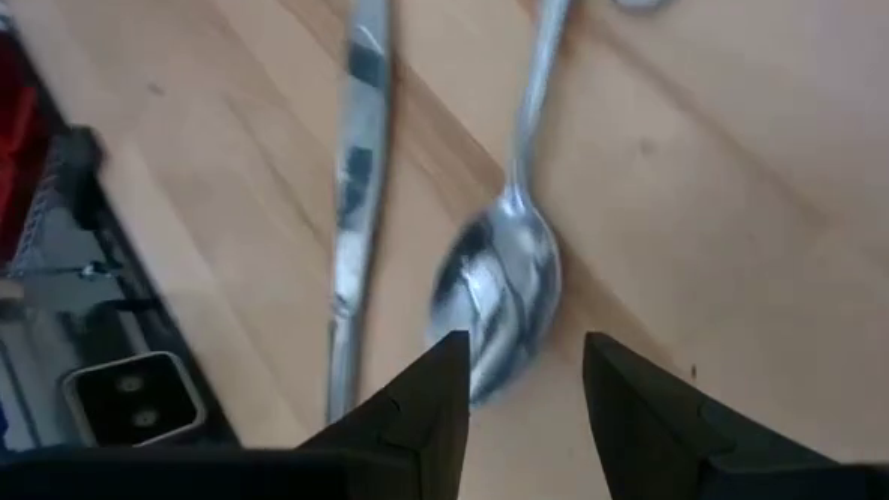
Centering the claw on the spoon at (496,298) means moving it 0.6 cm left and 0.2 cm up.
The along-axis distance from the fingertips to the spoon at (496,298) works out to 2.3 cm.
